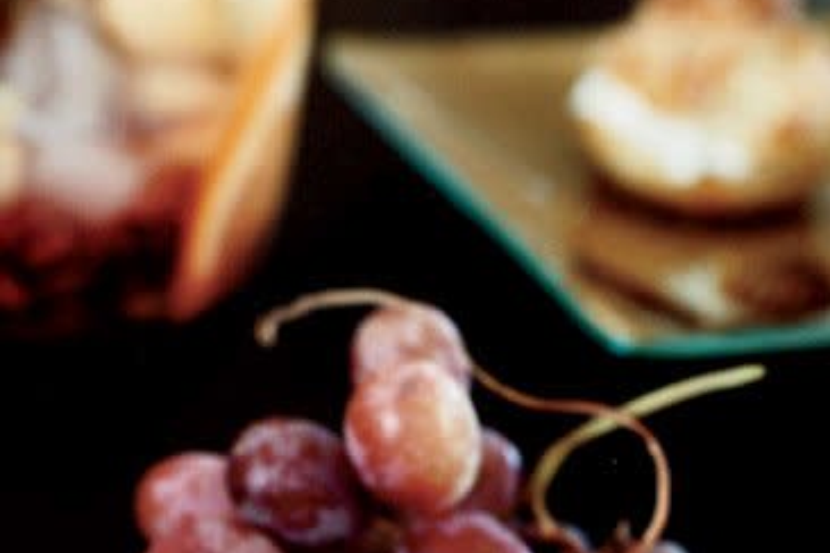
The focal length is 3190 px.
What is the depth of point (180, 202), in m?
0.599
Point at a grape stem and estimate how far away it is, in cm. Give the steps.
Location: (565, 445)
Opposite edges: (275, 309), (670, 490)
Size in pixels = sqrt((670 - 275)**2 + (490 - 309)**2) = 434 px
Actual size ~ 6.6 cm
Depth = focal length * actual size / size in pixels = 3190 * 6.6 / 434 = 48.5 cm
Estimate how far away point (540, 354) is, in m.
0.611
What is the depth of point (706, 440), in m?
0.588
